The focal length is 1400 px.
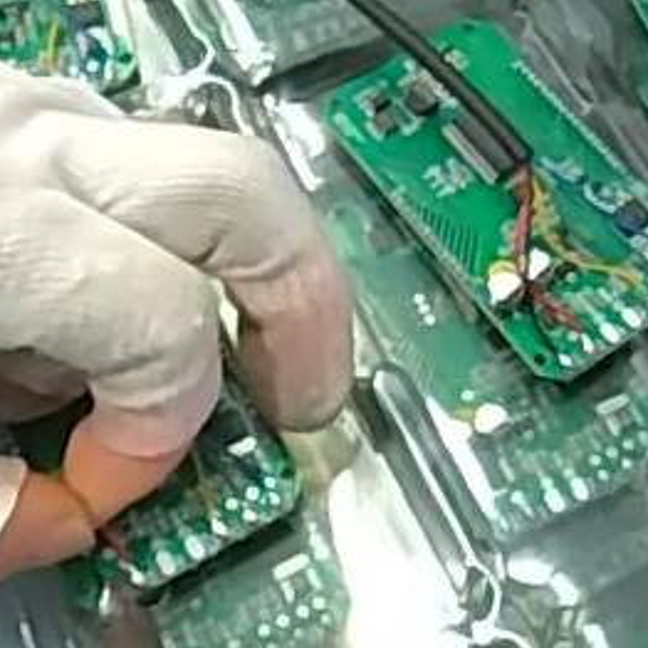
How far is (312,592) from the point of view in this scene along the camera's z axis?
0.246 meters

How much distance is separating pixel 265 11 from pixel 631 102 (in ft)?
0.269

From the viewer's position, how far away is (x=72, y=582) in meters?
0.234

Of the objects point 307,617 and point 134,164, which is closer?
point 134,164

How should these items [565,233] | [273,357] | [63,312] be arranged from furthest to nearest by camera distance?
[565,233], [273,357], [63,312]

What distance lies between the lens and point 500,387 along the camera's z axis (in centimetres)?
25.9

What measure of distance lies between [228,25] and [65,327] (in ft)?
0.387

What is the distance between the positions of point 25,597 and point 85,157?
0.071m

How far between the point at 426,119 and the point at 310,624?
96mm

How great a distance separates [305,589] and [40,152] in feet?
0.290

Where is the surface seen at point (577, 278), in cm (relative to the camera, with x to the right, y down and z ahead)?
(4.6, -0.8, 25.2)

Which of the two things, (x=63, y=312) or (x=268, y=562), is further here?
(x=268, y=562)

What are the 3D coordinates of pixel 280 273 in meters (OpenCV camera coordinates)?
(-0.007, -0.008, 0.220)

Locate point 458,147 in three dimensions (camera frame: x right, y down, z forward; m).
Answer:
(0.026, -0.034, 0.266)

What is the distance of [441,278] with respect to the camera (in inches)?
10.53

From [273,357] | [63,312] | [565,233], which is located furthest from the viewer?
[565,233]

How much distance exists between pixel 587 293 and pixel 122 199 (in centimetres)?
8.7

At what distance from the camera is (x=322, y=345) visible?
0.746 feet

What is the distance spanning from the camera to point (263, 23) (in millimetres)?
301

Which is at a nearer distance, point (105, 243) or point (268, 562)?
point (105, 243)

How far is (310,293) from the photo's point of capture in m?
0.222

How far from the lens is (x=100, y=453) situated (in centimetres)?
22.1

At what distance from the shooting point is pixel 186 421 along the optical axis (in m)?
0.219
